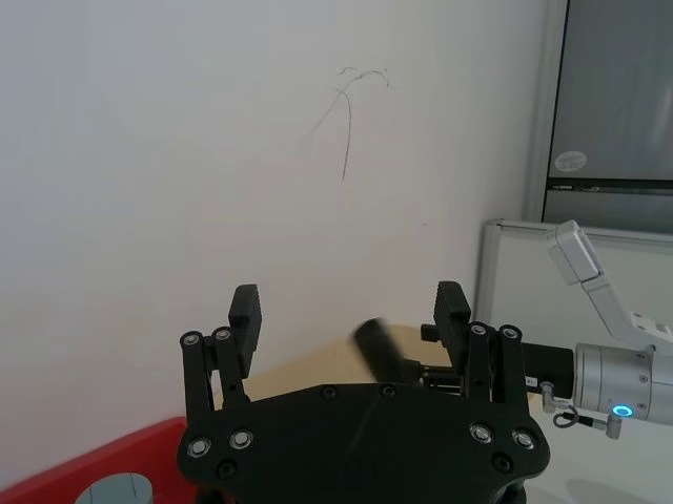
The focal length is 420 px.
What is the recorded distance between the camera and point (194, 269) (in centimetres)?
40.6

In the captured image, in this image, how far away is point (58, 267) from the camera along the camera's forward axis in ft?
1.028

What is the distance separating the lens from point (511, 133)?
3.313ft

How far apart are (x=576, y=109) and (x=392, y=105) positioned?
0.782m

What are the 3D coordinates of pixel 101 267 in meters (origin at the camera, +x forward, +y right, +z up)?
(0.338, -0.193, -0.011)

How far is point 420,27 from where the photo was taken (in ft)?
2.012

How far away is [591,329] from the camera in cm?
87.5

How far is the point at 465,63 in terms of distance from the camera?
748 mm

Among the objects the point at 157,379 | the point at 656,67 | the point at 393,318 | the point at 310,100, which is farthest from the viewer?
the point at 656,67

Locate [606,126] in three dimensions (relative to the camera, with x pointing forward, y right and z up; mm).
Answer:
(1073, 709, 334)

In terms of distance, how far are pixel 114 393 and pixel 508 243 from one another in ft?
2.799

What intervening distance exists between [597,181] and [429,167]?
0.666 meters

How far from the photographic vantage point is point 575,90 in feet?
3.615

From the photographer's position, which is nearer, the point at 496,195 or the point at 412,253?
the point at 412,253

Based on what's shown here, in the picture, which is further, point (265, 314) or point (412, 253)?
point (412, 253)

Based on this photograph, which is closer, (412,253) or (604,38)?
(412,253)

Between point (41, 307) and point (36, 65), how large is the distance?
17.2 cm

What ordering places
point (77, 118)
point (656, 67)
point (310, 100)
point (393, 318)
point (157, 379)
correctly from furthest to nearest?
point (656, 67) > point (393, 318) > point (310, 100) > point (157, 379) > point (77, 118)

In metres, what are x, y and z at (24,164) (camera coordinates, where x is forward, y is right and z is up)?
(0.286, -0.217, 0.063)

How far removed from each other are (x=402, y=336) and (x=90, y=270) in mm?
524

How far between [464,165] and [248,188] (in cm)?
53.4

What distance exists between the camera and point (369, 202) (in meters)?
0.604

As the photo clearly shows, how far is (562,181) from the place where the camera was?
1155 mm
